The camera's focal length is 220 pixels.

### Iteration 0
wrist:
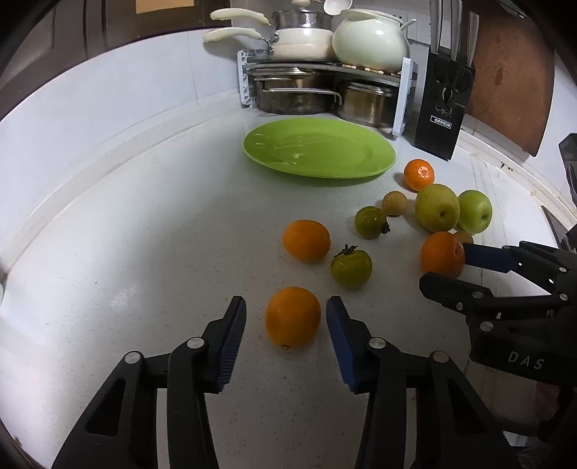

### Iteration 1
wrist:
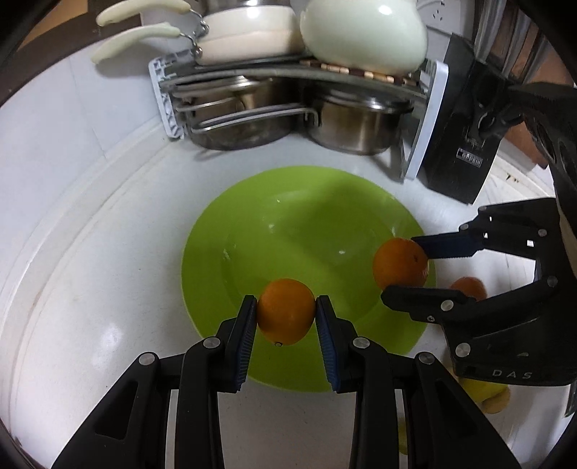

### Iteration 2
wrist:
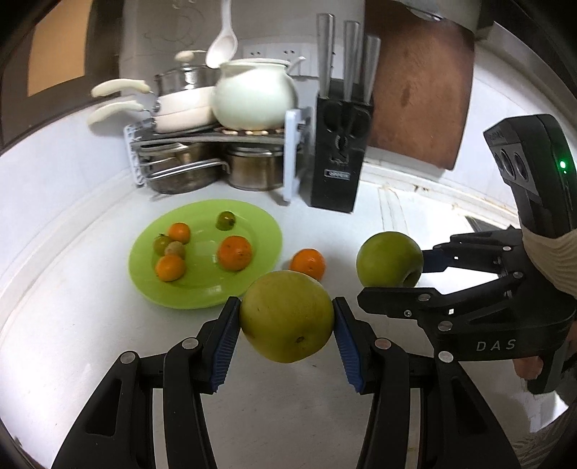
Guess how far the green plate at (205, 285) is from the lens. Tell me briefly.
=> Looks like 0.245 m.
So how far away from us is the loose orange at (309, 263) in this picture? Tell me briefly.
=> Close to 0.244 m.
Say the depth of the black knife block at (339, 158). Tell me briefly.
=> 0.342 m or so.
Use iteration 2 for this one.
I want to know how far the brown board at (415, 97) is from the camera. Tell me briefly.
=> I'd estimate 0.337 m.
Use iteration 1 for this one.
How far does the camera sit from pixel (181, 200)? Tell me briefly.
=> Approximately 0.247 m.
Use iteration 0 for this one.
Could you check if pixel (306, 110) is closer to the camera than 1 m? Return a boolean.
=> true
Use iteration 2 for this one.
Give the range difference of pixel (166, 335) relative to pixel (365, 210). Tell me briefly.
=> Something like -0.211 m.
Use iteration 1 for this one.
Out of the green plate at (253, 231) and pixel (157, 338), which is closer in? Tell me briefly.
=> Pixel (157, 338) sits closer.
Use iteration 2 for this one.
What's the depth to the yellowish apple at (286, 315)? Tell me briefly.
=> The camera is 0.096 m from the yellowish apple at (286, 315).
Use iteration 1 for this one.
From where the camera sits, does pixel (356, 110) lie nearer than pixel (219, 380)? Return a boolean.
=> false
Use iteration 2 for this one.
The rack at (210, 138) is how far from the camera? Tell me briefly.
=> About 0.340 m from the camera.
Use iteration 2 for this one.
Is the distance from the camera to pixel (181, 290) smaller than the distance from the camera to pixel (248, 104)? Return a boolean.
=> true
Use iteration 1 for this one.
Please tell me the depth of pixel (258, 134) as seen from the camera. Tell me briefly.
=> It's 0.293 m away.
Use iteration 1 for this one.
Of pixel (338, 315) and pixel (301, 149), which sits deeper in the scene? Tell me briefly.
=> Pixel (301, 149) is farther.
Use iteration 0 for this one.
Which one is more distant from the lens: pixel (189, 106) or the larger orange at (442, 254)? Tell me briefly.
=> I think pixel (189, 106).
